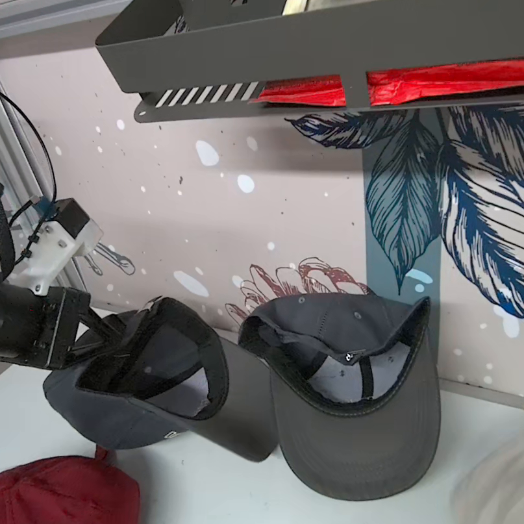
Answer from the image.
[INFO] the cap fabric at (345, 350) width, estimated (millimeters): 158
